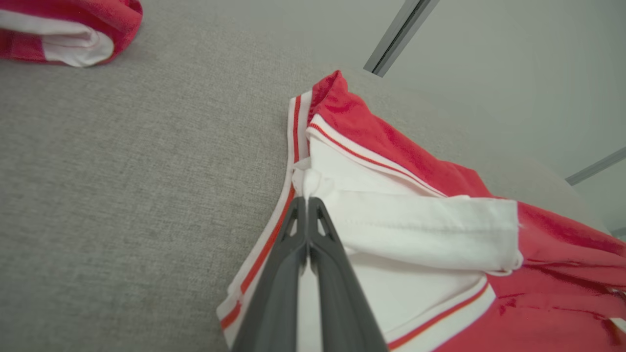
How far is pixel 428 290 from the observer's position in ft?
0.47

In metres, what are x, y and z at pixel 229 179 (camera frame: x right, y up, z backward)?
(-0.049, 0.005, -0.139)

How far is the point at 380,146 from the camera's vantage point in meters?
0.19

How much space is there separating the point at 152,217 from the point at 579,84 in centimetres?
107.0

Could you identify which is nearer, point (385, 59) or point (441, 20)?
point (441, 20)

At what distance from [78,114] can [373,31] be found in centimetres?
65.0

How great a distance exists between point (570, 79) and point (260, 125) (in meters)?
0.96

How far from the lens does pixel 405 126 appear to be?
0.27 metres

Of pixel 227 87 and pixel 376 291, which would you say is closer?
pixel 376 291

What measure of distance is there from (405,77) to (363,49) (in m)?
0.15

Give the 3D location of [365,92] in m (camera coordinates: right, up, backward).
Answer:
(0.061, 0.112, -0.281)

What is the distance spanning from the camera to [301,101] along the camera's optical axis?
18.3 centimetres

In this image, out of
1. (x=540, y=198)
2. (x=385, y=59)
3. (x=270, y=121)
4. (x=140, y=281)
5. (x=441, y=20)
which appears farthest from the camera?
(x=385, y=59)

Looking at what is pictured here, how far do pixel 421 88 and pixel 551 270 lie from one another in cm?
63.5

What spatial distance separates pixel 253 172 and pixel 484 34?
73.9 cm

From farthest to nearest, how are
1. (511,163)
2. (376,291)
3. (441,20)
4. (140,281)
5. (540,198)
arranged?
(441,20) → (511,163) → (540,198) → (376,291) → (140,281)

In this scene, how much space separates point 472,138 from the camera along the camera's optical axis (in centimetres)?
35.0

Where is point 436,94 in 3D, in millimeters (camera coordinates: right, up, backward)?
(372, 283, -719)

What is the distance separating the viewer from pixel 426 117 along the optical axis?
31.9 centimetres

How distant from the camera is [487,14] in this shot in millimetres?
547

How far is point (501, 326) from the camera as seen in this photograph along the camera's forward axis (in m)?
0.15

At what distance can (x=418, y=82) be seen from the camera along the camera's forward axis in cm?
69.5
